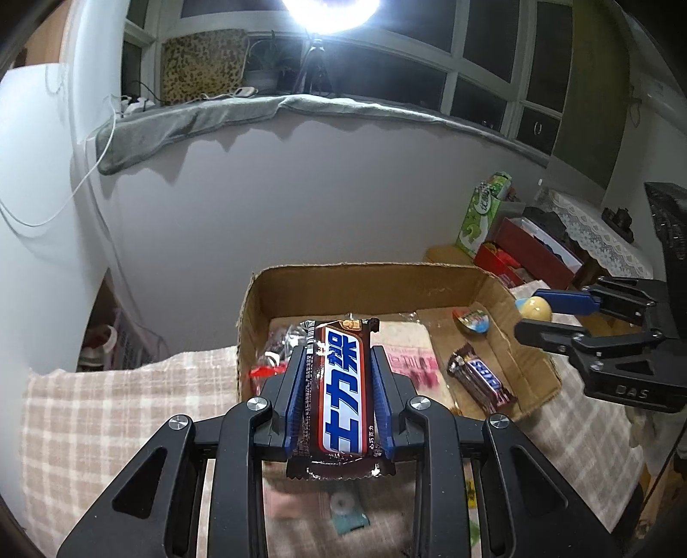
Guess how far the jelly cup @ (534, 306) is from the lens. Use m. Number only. 0.149
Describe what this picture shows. A black gripper holds a wrapped chocolate bar above an open cardboard box of snacks on a checked cloth, while another gripper at the right holds a small round yellowish object, in a room with a bright light by the windows.
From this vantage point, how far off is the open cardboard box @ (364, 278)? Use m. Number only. 0.254
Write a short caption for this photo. A gripper holding a wrapped chocolate bar over a box of snacks.
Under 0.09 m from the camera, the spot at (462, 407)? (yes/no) no
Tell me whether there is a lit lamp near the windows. Yes, a bright one.
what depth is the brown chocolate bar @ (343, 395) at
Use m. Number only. 0.096
